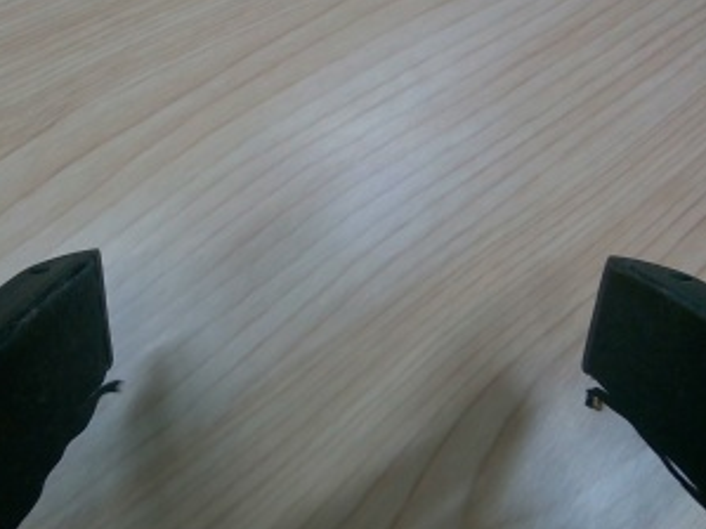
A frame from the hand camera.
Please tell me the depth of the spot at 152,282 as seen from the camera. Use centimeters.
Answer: The spot at 152,282 sits about 11.3 centimeters away.
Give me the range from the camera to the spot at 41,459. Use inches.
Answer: 2.6 inches, roughly.
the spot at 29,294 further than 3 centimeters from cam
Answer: yes
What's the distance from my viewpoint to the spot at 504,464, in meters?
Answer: The depth is 0.107 meters.
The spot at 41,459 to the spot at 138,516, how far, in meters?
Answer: Around 0.034 meters.
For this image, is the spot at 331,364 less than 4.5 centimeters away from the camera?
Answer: no
